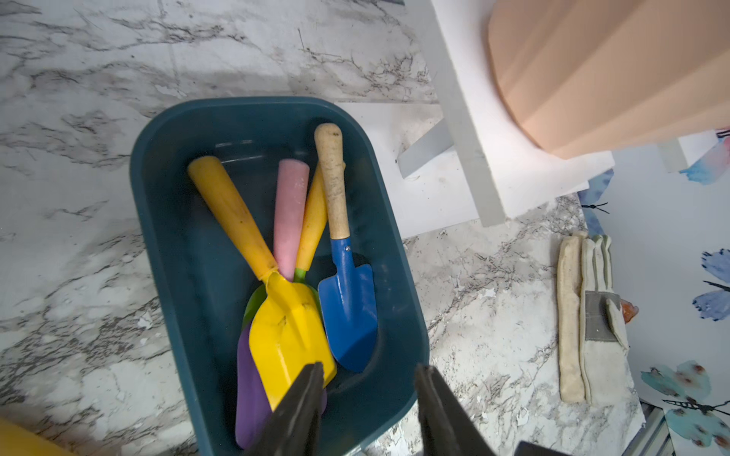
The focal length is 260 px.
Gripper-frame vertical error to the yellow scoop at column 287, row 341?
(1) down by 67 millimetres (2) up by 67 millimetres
1
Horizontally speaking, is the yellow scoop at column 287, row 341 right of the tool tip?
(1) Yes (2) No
2
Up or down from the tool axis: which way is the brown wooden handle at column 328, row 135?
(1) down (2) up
2
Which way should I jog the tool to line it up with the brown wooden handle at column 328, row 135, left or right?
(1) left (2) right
1
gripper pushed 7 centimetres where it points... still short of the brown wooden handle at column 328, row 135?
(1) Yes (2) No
1
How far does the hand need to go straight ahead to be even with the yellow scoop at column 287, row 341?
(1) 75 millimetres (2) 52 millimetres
1
